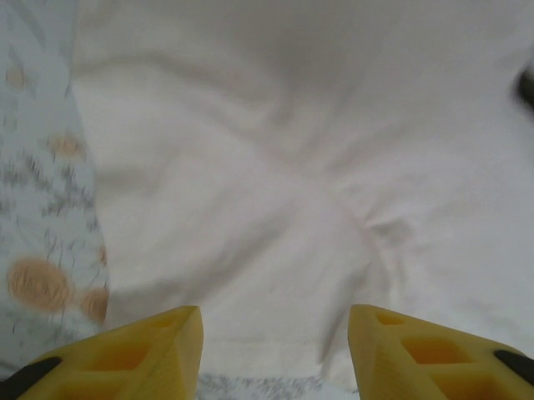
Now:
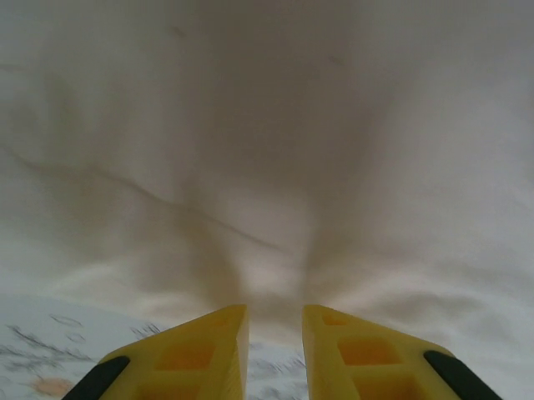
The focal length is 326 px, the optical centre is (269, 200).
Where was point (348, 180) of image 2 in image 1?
[347, 40]
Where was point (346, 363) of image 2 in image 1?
on the gripper
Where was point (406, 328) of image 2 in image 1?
[395, 176]
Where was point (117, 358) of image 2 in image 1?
on the gripper
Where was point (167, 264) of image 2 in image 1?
[234, 106]
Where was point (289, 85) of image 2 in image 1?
out of view
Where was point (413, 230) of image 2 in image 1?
[388, 79]
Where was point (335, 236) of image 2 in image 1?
[341, 83]
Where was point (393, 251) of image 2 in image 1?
[378, 97]
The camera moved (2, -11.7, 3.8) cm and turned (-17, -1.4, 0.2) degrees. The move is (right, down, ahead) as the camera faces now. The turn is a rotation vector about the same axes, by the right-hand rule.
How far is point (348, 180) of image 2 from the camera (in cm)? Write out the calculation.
Match in image 1: (347, 40)
Lens distortion: small
With the camera's turn undone = (347, 40) rotated by (17, 1.4, -0.2) degrees = (374, -108)
Parallax in y = -108 - 180 = -288 px
Pixels from centre = -108 - 200 = -308 px
Depth = (focal length * move down - pixels from centre * move ahead) / parallax = (326 * (-11.7) - (-308) * 3.8) / (-288) = (-3814.2 - (-1170.4)) / (-288) = -2643.8 / (-288) = 9.2 cm
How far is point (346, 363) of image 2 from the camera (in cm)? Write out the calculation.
Match in image 1: it moves with the camera, so can't triangulate
Depth by eye: about 6.3 cm
